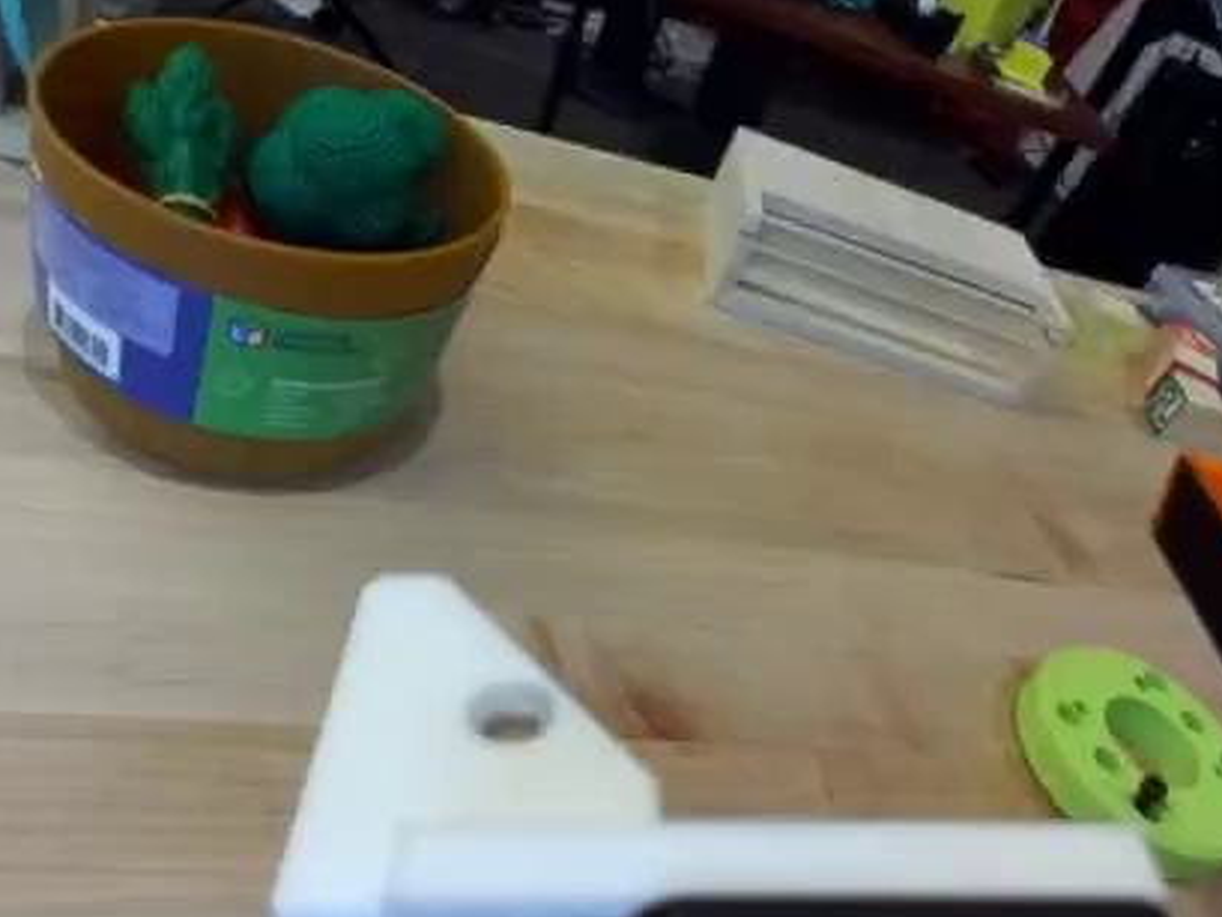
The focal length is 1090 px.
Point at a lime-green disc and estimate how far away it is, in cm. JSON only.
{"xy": [1100, 694], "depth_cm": 40.1}
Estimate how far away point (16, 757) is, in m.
0.262
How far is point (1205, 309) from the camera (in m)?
0.730
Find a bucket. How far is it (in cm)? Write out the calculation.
Location: (252, 344)
Opposite edges: (34, 249), (491, 249)
Size in pixels = 491 - 34 = 457 px
Actual size ≈ 12.8 cm
Distance from the camera = focal length · actual size / size in pixels = 1090 · 12.8 / 457 = 30.5 cm
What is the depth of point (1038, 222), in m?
2.869
